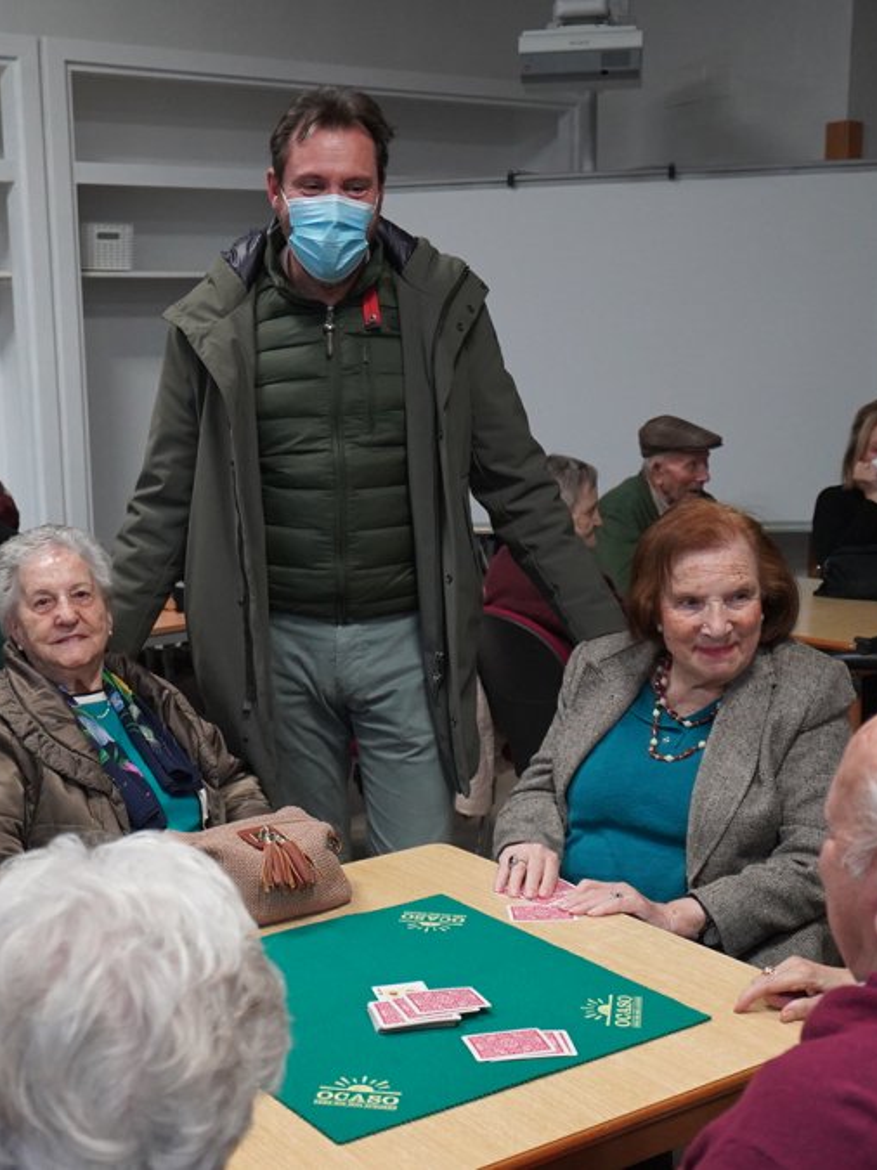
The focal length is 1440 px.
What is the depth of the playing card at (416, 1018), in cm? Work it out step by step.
Opposite edges: (371, 1023), (460, 1013)
Physical span ≈ 10.3 cm
Apparent span = √((460 − 371)² + (1023 − 1013)²) = 90 px
Distance from the camera = focal length × physical span / apparent span = 1440 × 10.3 / 90 = 164.8 cm
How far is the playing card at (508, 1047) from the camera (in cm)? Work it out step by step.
Opposite edges: (467, 1049), (566, 1041)
Physical span ≈ 11.0 cm
Apparent span = √((566 − 467)² + (1049 − 1041)²) = 99 px
Distance from the camera = focal length × physical span / apparent span = 1440 × 11.0 / 99 = 160.0 cm
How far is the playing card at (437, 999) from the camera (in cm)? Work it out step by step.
Opposite edges: (403, 1005), (486, 999)
Physical span ≈ 9.8 cm
Apparent span = √((486 − 403)² + (1005 − 999)²) = 83 px
Distance from the camera = focal length × physical span / apparent span = 1440 × 9.8 / 83 = 170.0 cm
